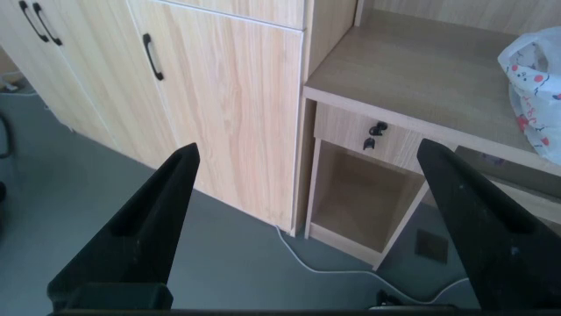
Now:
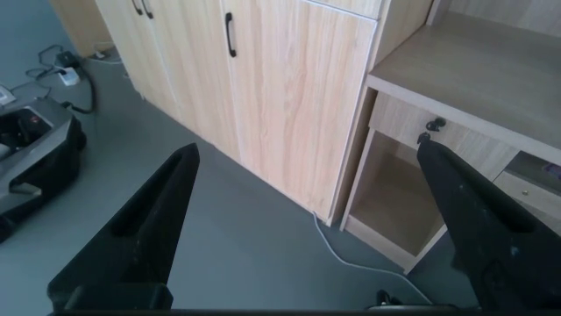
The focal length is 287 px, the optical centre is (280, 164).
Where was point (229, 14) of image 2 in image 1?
[146, 35]
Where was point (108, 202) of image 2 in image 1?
[44, 256]
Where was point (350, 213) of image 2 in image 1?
[312, 221]
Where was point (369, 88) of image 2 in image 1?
[307, 99]
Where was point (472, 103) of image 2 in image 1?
[408, 103]
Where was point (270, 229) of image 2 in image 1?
[234, 251]
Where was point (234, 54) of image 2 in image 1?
[161, 77]
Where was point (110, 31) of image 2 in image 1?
[13, 61]
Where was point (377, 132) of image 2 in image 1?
[323, 142]
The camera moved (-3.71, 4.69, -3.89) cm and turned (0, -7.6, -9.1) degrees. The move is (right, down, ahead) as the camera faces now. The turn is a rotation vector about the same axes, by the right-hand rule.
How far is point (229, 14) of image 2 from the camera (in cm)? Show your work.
In image 1: (146, 35)
Lens distortion: small
Corrected for the turn = (146, 35) rotated by (0, 7.6, 9.1) degrees = (210, 25)
Disparity in x = 210 − 229 = -19 px
Pixels from centre = 210 − 280 = -70 px
Depth = (focal length × move right − pixels from centre × move ahead) / disparity = (287 × (-3.71) − (-70) × (-3.89)) / (-19) = (-1064.77 − 272.3) / (-19) = -1337.07 / (-19) = 70.4 cm
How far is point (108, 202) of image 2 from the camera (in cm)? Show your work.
In image 1: (44, 256)
Lens distortion: small
Corrected for the turn = (44, 256) rotated by (0, 7.6, 9.1) degrees = (92, 215)
Disparity in x = 92 − 108 = -16 px
Pixels from centre = 92 − 280 = -188 px
Depth = (focal length × move right − pixels from centre × move ahead) / disparity = (287 × (-3.71) − (-188) × (-3.89)) / (-16) = (-1064.77 − 731.32) / (-16) = -1796.09 / (-16) = 112.3 cm
